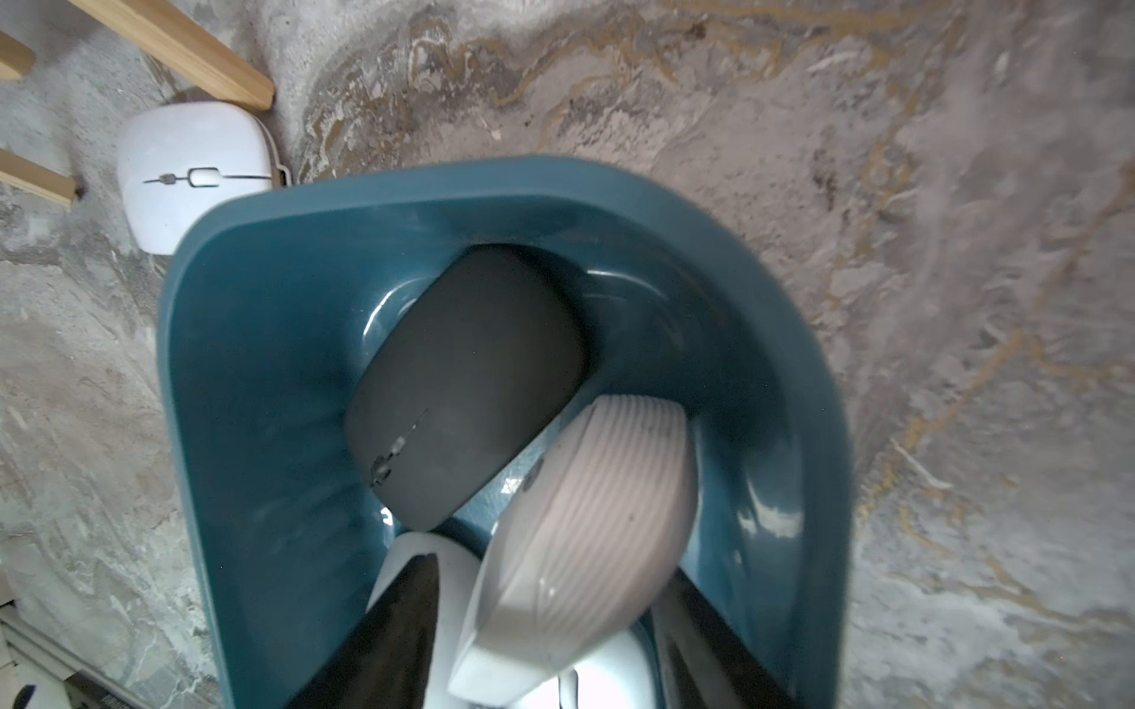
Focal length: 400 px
If the robot shifts sideways to the camera's right, does it go toward or away from the white mouse at x=198, y=156?
=> Away from.
If the image were rotated 180 degrees, which side of the white mouse at x=198, y=156 would the grey mouse at x=474, y=373 be on, left or right?
=> Left.
